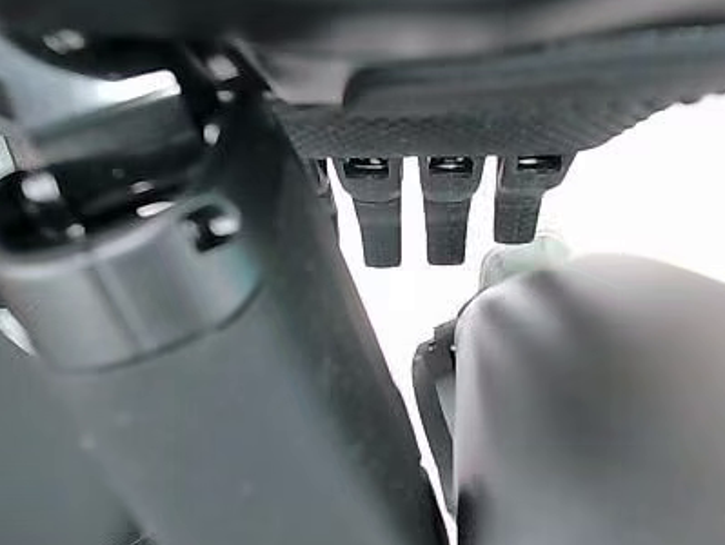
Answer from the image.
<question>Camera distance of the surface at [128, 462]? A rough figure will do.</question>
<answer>6 centimeters</answer>
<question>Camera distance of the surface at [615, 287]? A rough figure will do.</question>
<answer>16 centimeters</answer>
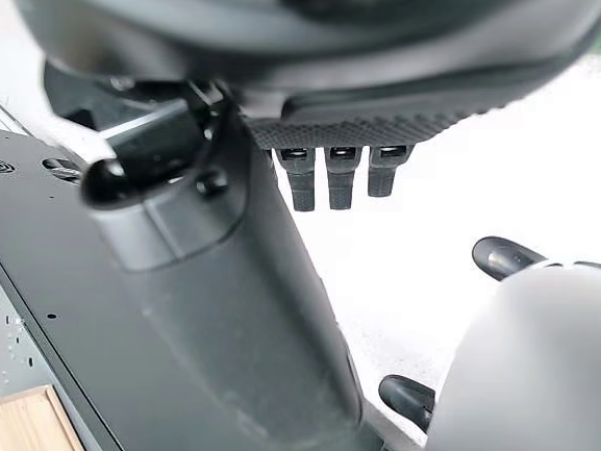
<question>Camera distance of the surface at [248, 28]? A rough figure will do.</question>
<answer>5 centimeters</answer>
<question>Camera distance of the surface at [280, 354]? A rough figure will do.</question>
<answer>7 centimeters</answer>
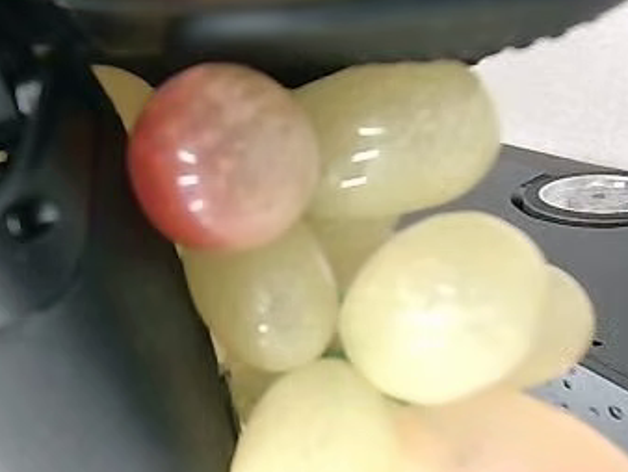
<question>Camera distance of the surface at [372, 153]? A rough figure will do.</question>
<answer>7 centimeters</answer>
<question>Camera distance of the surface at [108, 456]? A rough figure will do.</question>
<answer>6 centimeters</answer>
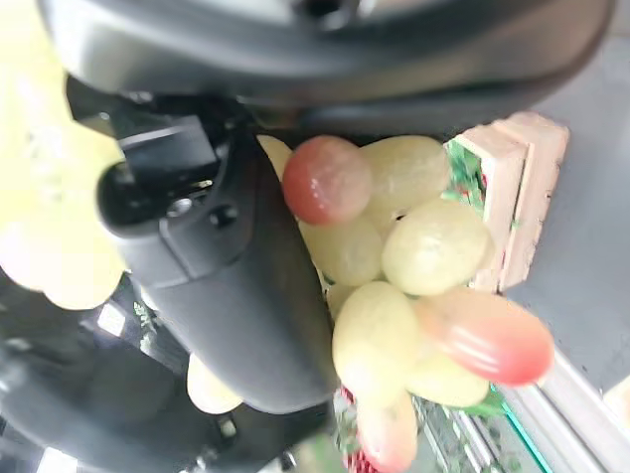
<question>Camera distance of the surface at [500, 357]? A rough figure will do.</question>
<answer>7 centimeters</answer>
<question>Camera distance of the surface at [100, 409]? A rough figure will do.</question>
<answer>10 centimeters</answer>
